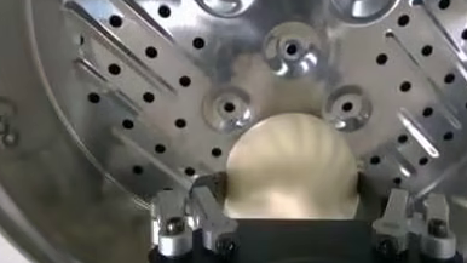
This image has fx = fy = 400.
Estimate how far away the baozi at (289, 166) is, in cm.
23.8
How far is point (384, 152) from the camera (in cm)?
25.9
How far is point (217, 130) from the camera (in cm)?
24.7
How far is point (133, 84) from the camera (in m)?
0.231
